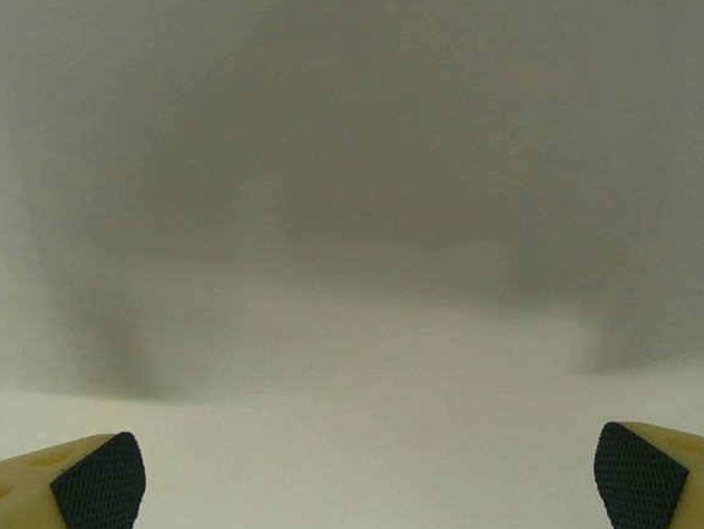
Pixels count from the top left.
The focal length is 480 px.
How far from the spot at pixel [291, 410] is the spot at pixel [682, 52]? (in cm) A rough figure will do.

About 10 centimeters, straight-line.

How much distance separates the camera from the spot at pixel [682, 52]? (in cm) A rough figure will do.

About 8 centimeters from the camera.

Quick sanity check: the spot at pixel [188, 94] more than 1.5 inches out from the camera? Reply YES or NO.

YES

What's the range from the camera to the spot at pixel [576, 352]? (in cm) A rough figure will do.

11 centimeters or so.

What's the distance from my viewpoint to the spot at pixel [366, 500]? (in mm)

Estimated at 127 millimeters.

